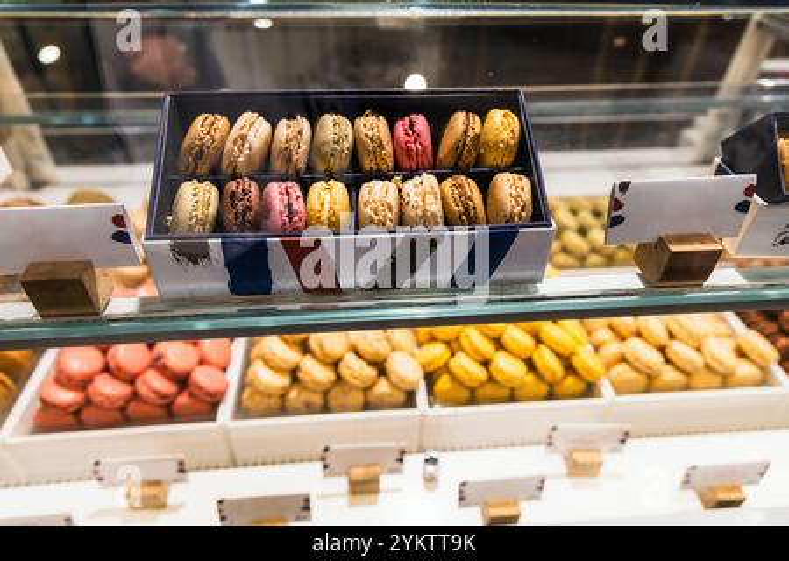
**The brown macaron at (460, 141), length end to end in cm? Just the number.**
4.4

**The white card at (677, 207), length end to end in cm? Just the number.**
9.9

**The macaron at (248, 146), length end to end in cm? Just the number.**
4.7

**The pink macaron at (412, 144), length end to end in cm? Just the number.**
4.1

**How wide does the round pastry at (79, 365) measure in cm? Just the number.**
4.6

